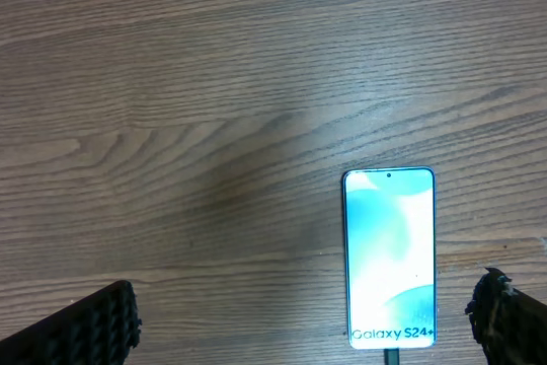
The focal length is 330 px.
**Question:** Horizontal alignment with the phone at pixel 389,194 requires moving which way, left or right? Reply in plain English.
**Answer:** Right, I think.

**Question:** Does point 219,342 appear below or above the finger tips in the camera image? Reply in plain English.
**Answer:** In the camera image, point 219,342 is below the finger tips.

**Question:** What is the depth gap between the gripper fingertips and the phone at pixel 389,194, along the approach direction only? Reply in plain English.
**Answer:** 170 millimeters along the approach axis.

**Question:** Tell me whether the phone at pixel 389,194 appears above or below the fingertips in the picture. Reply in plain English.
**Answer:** The phone at pixel 389,194 appears above the fingertips in the picture.

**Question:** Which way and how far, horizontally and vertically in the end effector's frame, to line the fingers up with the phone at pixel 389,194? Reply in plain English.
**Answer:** It's 77 millimeters to the right and 55 millimeters down.

